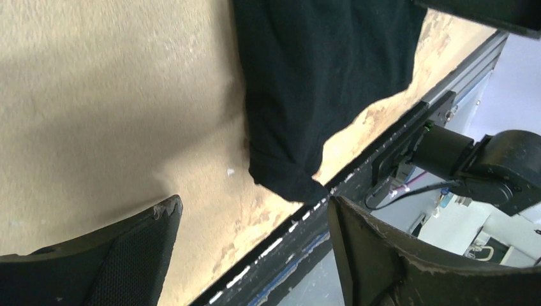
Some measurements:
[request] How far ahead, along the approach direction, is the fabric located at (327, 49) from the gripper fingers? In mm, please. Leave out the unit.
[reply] 69
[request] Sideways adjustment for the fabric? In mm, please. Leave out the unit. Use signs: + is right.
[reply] 38
